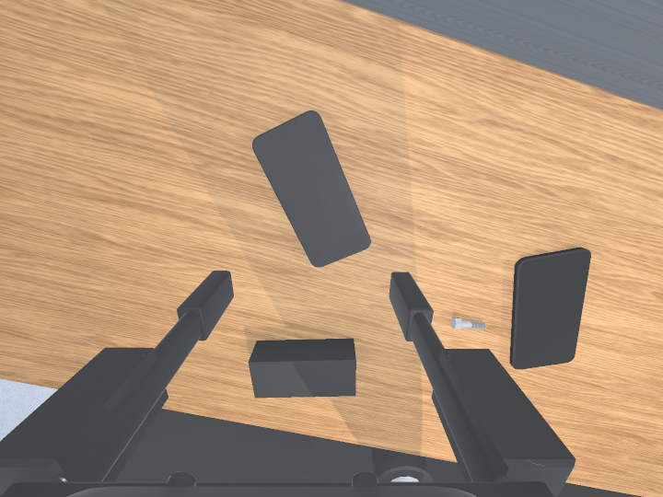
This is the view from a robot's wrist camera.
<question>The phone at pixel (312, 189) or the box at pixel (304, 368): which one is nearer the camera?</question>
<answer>the phone</answer>
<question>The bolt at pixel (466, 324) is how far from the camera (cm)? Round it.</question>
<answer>31 cm</answer>
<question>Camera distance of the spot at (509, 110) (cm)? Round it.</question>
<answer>23 cm</answer>
